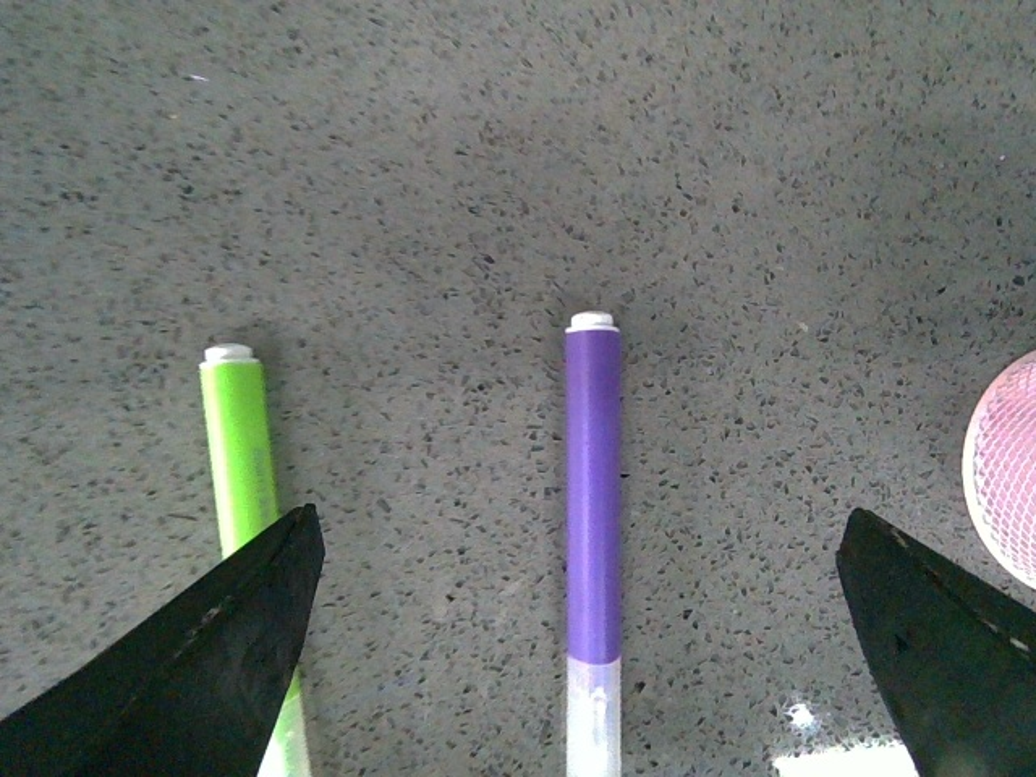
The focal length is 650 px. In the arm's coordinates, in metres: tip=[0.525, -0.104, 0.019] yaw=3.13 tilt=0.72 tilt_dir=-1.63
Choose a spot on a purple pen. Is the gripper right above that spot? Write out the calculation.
Purple pen: at (596, 517)
Going straight down, the gripper lands at: (527, 528)
Error right in the picture: about 0.018 m
Error up in the picture: about 0.004 m
Picture right, in the arm's axes = (cos(yaw), sin(yaw)) = (cos(3.13), sin(3.13)) = (-1.000, 0.012)
Picture up, in the arm's axes = (-sin(yaw), cos(yaw)) = (-0.012, -1.000)
Move = error right * picture right + error up * picture up = 0.018 * (-1.000, 0.012) + 0.004 * (-0.012, -1.000) = (-0.018, -0.004) m
Target = tip + move = (0.525, -0.104) + (-0.018, -0.004) = (0.507, -0.108) m
Length of the move = sqrt((-0.018)^2 + (-0.004)^2) = 0.018 m
Lined up (within 0.02 m)? 0.018 < 0.02, so yes
